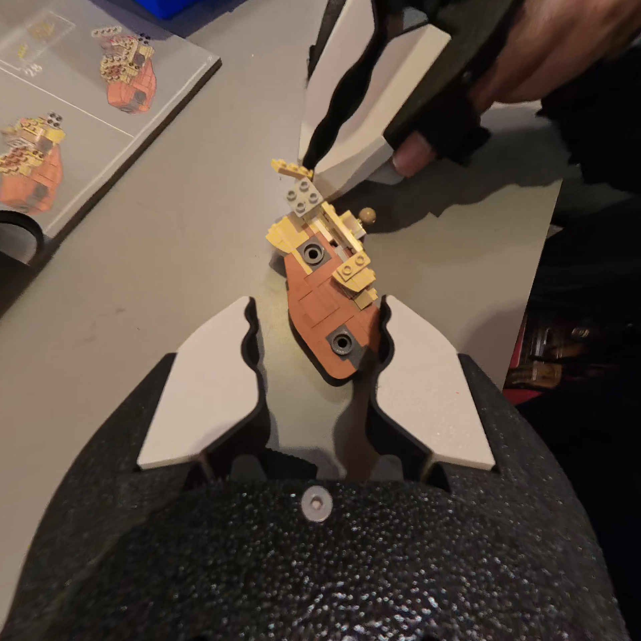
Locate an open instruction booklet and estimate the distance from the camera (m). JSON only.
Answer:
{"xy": [103, 86], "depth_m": 0.185}

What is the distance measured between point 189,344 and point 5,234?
151 millimetres

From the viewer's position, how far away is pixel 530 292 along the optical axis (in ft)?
0.67

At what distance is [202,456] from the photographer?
60 millimetres

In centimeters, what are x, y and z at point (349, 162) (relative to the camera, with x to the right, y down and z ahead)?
(1.5, -8.2, 14.0)

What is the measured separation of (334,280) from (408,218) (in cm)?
8.8

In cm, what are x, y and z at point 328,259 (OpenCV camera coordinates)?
(0.4, -3.3, 14.5)

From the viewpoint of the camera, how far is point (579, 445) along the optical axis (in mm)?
154

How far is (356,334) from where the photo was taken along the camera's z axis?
141 millimetres

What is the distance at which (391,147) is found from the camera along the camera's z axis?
0.440 feet

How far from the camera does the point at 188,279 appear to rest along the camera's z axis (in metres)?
0.16

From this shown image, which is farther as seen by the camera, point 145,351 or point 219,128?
point 219,128

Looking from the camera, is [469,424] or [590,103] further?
[590,103]

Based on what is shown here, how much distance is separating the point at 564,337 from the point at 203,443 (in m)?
0.24

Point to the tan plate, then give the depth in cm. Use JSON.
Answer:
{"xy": [291, 169], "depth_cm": 14.6}

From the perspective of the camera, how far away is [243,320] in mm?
105

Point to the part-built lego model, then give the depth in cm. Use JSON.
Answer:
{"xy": [323, 298], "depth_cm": 14.3}

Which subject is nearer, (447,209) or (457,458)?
(457,458)

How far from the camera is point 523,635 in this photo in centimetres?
3.6

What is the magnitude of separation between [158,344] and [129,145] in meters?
0.13
